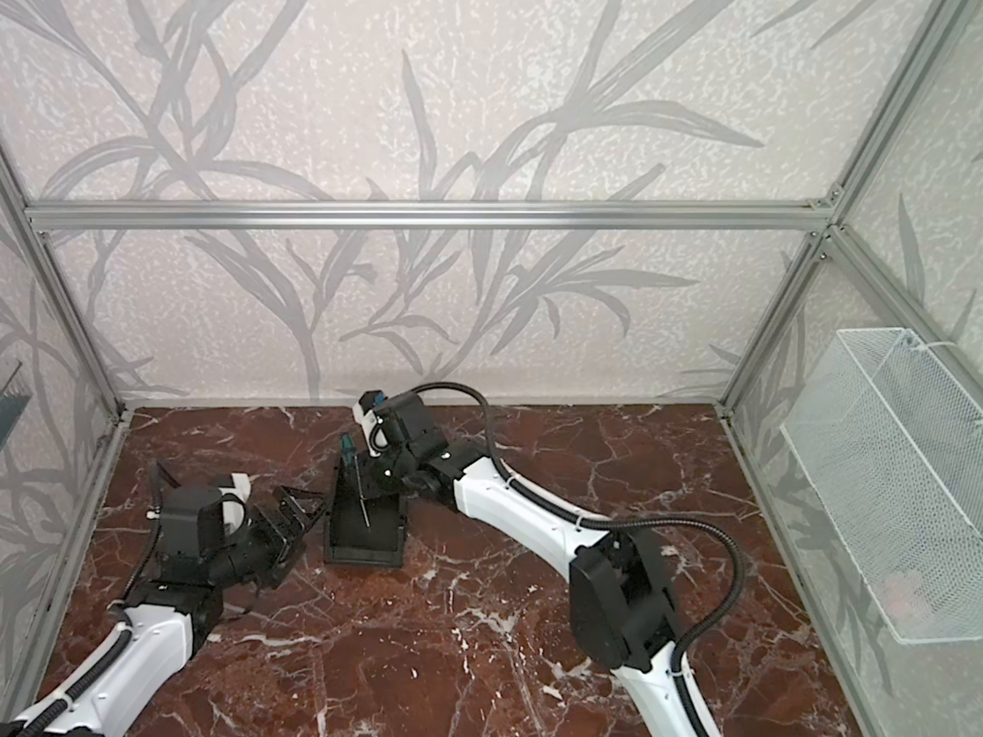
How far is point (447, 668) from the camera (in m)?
0.912
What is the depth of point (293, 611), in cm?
96.5
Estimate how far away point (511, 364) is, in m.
1.221
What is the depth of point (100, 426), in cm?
126.2
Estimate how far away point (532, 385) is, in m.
1.255
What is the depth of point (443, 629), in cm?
94.9
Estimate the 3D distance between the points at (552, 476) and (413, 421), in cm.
43.1
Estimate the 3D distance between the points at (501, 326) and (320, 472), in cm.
41.3
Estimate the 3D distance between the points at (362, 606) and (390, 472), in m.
0.234
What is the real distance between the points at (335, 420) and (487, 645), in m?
0.508
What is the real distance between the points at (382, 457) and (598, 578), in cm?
38.7
